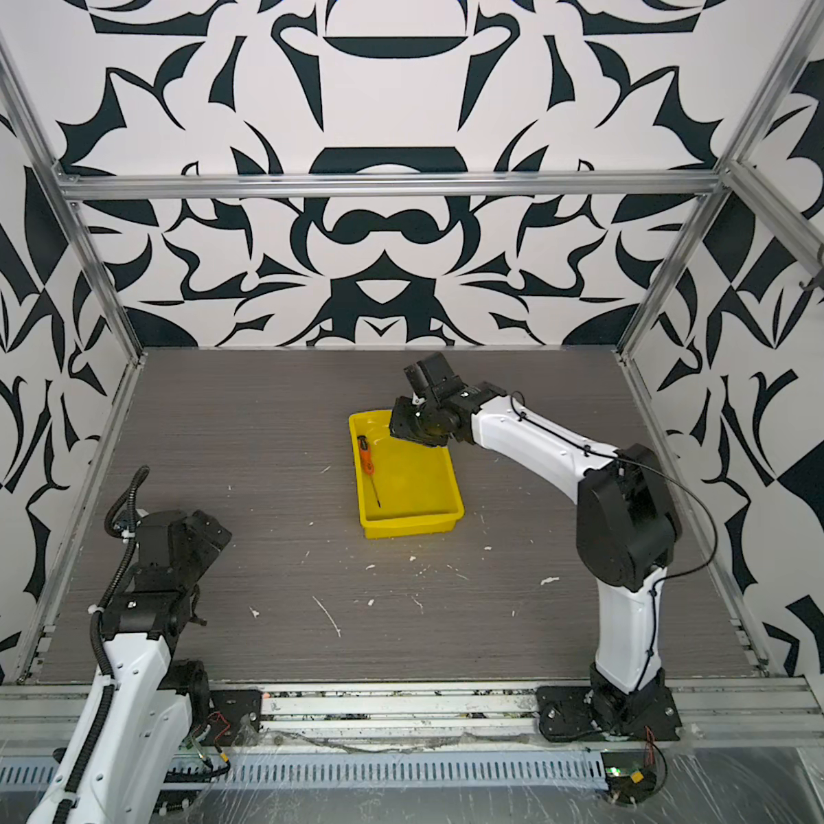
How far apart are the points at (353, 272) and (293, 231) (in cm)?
16.0
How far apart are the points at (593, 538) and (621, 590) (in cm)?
6.2
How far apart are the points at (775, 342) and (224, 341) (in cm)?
109.2
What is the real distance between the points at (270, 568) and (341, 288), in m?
0.61
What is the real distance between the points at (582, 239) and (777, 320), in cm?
37.1
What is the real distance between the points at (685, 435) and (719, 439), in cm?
10.1
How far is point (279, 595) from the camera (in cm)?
87.6
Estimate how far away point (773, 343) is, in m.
0.84
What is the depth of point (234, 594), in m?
0.87
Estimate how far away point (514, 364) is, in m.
1.24
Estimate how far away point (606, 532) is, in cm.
51.7
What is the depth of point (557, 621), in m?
0.84
